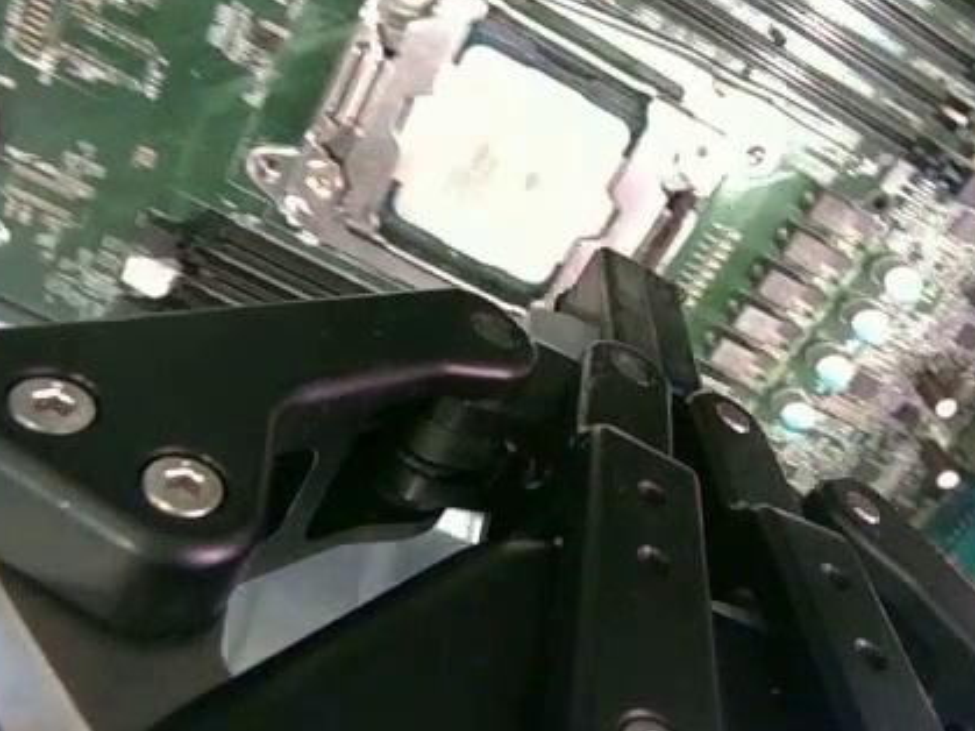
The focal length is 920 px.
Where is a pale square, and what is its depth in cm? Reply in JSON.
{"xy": [510, 164], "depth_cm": 20.2}
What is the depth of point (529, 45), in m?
0.20
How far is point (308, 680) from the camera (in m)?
0.07
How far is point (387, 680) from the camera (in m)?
0.07
